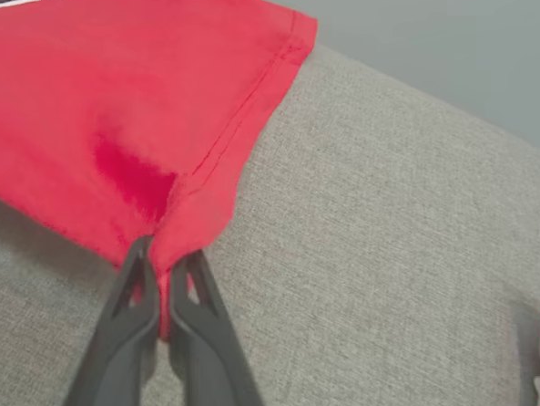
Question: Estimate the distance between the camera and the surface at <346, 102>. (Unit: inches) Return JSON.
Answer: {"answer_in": 11.4}

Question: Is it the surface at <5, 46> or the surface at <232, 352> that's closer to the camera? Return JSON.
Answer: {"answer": "surface at <232, 352>"}

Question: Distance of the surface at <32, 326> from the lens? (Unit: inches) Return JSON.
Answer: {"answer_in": 5.6}

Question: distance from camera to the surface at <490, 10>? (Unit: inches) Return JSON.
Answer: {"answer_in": 21.9}

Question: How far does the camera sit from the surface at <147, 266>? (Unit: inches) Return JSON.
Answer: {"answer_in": 3.5}

